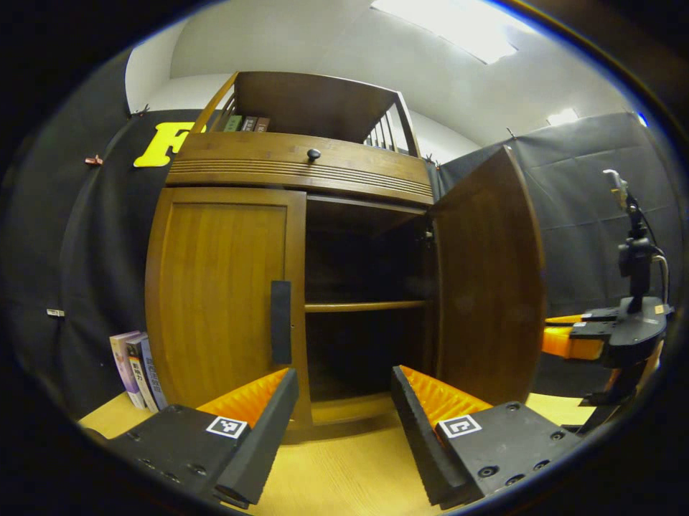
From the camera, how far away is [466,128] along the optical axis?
2113 mm

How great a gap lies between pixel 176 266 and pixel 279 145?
0.33 metres

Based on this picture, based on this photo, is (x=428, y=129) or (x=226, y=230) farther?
(x=428, y=129)

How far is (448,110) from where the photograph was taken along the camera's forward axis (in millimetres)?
1869

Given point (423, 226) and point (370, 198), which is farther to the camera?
point (423, 226)

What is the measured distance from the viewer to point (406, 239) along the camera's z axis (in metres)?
0.57

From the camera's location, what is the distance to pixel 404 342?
56.9 cm

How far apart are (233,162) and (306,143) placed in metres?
0.16

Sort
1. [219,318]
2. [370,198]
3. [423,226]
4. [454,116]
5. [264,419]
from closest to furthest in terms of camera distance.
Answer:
[264,419] < [219,318] < [370,198] < [423,226] < [454,116]

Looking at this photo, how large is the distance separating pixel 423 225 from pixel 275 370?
1.498 feet

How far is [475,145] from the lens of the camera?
2.37 metres

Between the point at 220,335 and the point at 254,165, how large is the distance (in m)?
0.35

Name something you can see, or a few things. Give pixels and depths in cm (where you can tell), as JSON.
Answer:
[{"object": "cabinet", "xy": [302, 161], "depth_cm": 40.9}, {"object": "table", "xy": [345, 473]}]

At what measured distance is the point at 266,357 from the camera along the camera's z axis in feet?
1.09

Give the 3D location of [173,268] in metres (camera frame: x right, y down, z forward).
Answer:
(-0.285, 0.018, 0.306)

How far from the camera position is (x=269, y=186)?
0.39 meters

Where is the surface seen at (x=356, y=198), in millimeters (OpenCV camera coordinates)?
(24, -136, 443)

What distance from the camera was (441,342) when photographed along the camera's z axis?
0.42m
